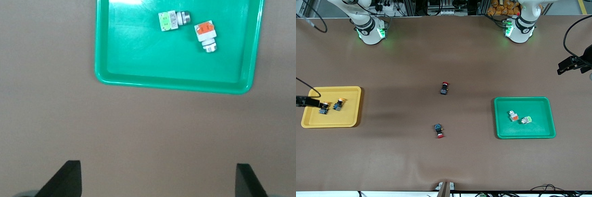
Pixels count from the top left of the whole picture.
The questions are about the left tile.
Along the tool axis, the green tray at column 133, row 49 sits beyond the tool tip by 41 cm.
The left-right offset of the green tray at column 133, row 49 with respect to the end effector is 8 cm left.
